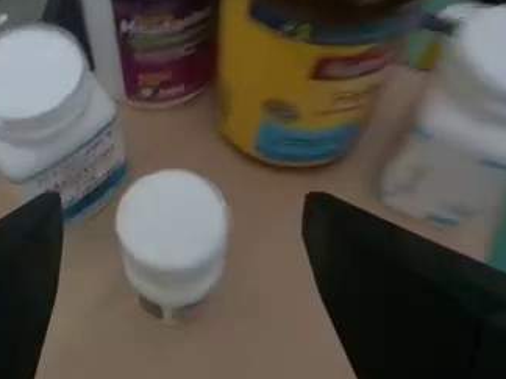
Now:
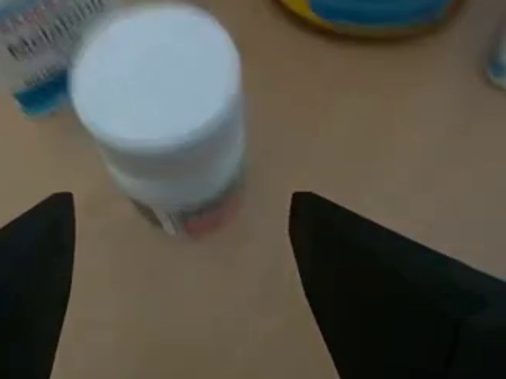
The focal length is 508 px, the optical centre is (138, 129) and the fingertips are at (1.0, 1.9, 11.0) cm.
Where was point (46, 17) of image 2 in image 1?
[74, 168]
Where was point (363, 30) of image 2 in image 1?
[292, 163]
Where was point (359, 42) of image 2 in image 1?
[291, 170]
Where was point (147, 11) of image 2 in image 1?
[161, 176]
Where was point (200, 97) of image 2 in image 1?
[204, 236]
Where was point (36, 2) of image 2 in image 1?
[69, 159]
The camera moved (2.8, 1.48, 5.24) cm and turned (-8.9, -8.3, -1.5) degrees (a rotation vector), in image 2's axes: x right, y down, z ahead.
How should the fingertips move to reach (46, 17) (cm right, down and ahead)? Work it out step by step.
Match in image 1: (74, 168)
Lens distortion: small
Corrected for the turn = (74, 168) rotated by (8.9, 8.3, 1.5) degrees = (148, 88)
Disparity in x = 148 - 46 = 102 px
Pixels from centre = 148 - 138 = 10 px
Depth = (focal length · move right - pixels from centre · move ahead) / disparity = (508 · 2.8 - 10 · 5.24) / 102 = (1422.4 - 52.4) / 102 = 1370 / 102 = 13.4 cm
Right of the camera = (x - centre x) · depth / focal length = (46 - 138) · 13.4 / 508 = -2.4 cm
Down from the camera = (y - centre y) · depth / focal length = (17 - 129) · 13.4 / 508 = -3.0 cm
Offset = (right, down, depth) - fingertips = (-2.4, -3.0, 13.4) - (1.0, 1.9, 11.0) = (-3.4, -4.9, 2.4) cm
If I closed now, would that point be between the fingertips? no
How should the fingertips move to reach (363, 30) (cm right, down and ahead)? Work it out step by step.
Match in image 1: (292, 163)
Lens distortion: small
Corrected for the turn = (292, 163) rotated by (8.9, 8.3, 1.5) degrees = (377, 89)
Disparity in y = 89 - 30 = 59 px
Pixels from centre = 89 - 129 = -40 px
Depth = (focal length · move down - pixels from centre · move ahead) / disparity = (508 · 1.48 - (-40) · 5.24) / 59 = (751.84 - (-209.6)) / 59 = 961.44 / 59 = 16.3 cm
Right of the camera = (x - centre x) · depth / focal length = (363 - 138) · 16.3 / 508 = 7.2 cm
Down from the camera = (y - centre y) · depth / focal length = (30 - 129) · 16.3 / 508 = -3.2 cm
Offset = (right, down, depth) - fingertips = (7.2, -3.2, 16.3) - (1.0, 1.9, 11.0) = (6.2, -5.1, 5.3) cm
If I closed now, would that point be between the fingertips? no
